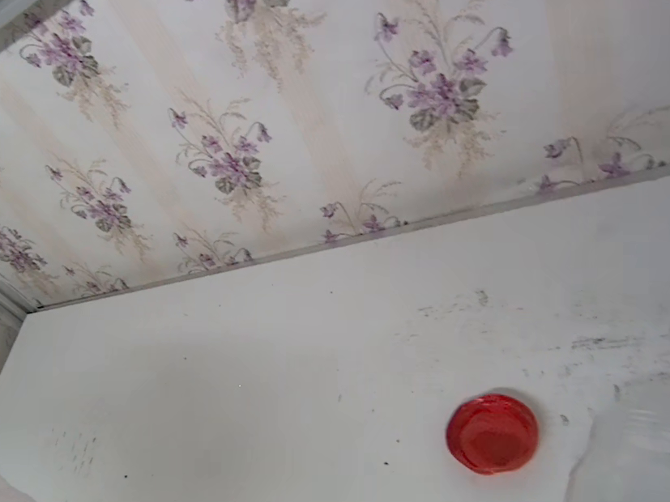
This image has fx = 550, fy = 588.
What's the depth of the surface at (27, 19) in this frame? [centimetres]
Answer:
Roughly 54.1 centimetres.
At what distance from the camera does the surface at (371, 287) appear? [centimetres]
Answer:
Roughly 60.5 centimetres.
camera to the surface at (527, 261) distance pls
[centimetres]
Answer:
Roughly 55.2 centimetres.
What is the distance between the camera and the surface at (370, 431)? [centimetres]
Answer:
Roughly 49.7 centimetres.
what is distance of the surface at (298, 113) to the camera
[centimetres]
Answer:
Roughly 59.3 centimetres.
